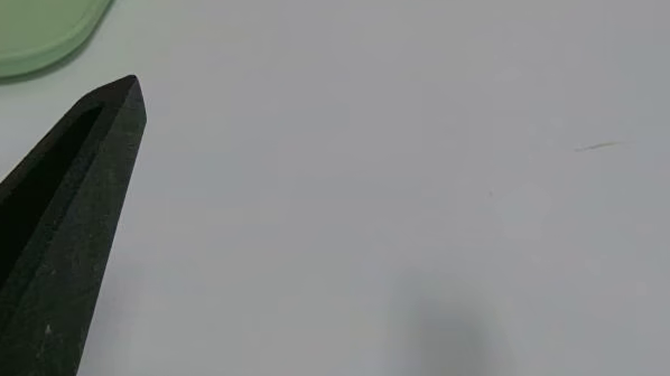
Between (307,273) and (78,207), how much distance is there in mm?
133

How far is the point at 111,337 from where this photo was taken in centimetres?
20.0

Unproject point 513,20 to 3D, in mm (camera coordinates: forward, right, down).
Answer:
(326, 82, -77)

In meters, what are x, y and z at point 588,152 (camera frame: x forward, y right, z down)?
(0.271, 0.096, -0.014)

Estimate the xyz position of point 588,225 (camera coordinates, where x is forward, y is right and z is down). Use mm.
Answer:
(246, 86, 12)

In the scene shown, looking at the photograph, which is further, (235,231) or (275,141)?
(275,141)

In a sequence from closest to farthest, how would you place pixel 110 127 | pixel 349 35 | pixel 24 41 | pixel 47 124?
pixel 110 127
pixel 47 124
pixel 24 41
pixel 349 35

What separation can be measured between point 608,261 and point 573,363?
0.043 metres

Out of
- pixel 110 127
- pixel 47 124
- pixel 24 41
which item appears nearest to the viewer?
pixel 110 127

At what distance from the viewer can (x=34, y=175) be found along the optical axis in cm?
9.3

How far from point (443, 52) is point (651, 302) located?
5.21 inches

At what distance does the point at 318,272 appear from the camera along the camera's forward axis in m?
0.221

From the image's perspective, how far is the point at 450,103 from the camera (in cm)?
28.1

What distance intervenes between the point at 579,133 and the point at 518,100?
2.7 centimetres

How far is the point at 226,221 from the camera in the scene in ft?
0.758

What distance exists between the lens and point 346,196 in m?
0.243

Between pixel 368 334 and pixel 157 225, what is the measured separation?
7.3 centimetres

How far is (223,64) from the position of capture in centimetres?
28.2

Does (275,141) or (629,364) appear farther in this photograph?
(275,141)

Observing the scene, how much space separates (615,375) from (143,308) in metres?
0.134

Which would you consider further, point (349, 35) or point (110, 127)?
point (349, 35)

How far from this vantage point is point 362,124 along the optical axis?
0.268 m

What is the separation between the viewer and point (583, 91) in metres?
0.297
